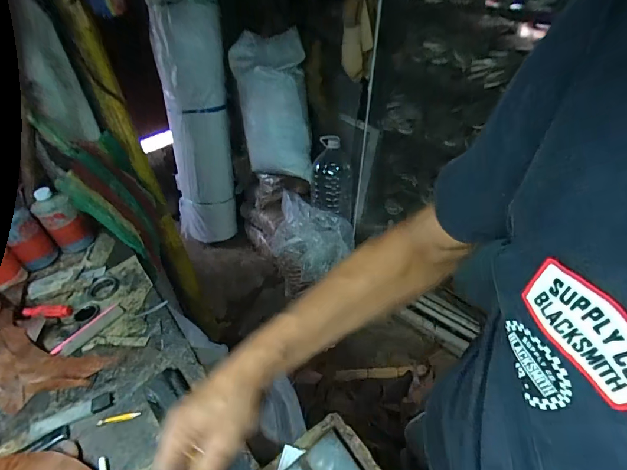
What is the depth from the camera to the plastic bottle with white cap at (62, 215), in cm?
82.5
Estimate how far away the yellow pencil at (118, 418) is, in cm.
52.9
